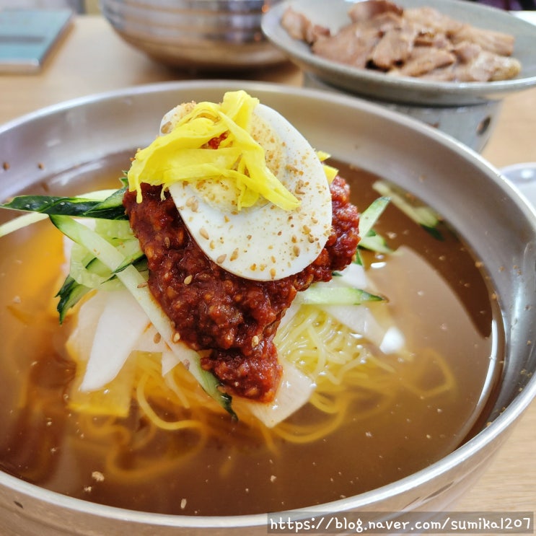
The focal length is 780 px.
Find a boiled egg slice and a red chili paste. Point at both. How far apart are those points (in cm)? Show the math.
Boiled egg slice: pixel (263, 220), depth ≈ 22.0 cm
Red chili paste: pixel (229, 296), depth ≈ 21.7 cm
Offset in the image plane ≈ 2.3 cm
Depth offset = 22.0 - 21.7 = 0.3 cm
Total distance = √(offset in the image plane² + depth offset²) = √(2.3² + 0.3²) = 2.3 cm
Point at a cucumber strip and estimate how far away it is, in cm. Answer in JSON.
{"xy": [143, 301], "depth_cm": 22.9}
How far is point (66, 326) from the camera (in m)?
0.247
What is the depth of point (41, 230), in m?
0.281
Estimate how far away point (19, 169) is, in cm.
29.4
